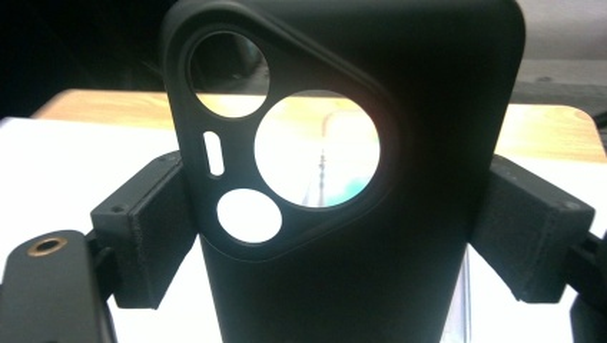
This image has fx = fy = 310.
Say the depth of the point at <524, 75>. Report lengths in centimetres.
137.3 centimetres
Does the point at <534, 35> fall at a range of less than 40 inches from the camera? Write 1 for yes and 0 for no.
0
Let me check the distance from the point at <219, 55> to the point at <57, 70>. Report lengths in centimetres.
65.9 centimetres
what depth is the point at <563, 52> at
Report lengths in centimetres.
141.7 centimetres
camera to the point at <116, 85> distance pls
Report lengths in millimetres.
1344 millimetres
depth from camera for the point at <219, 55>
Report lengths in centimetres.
152.8 centimetres
